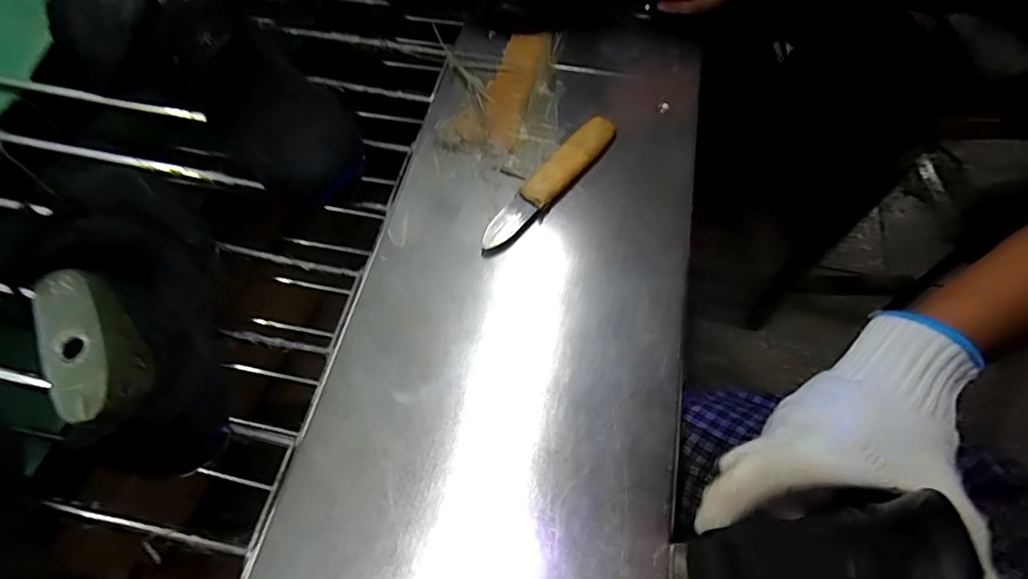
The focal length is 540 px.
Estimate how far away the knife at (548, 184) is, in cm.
43.5
